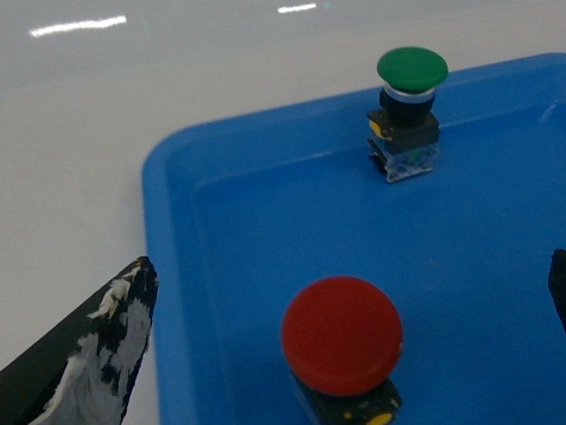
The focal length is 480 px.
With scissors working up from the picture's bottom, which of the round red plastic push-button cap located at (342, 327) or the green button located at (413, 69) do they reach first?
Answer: the round red plastic push-button cap
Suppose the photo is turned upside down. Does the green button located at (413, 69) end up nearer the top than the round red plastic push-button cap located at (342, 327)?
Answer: no
